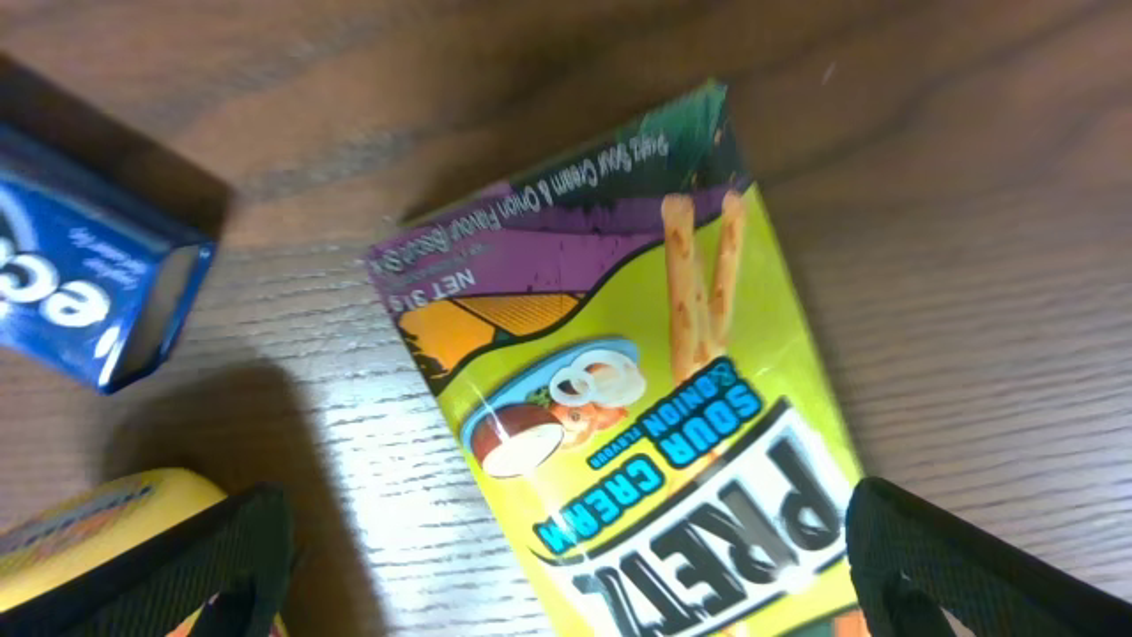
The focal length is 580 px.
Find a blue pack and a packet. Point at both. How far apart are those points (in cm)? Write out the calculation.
Blue pack: at (103, 264), depth ~ 11.8 cm
Packet: at (588, 292), depth ~ 10.9 cm
Gap across the image ~ 10.0 cm
Depth gap = 11.8 - 10.9 = 0.9 cm
Total distance = sqrt(gap across the image**2 + depth gap**2) = sqrt(10.0**2 + 0.9**2) = 10.0 cm
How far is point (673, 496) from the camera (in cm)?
11.7
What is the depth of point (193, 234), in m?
0.133
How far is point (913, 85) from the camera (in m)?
0.131
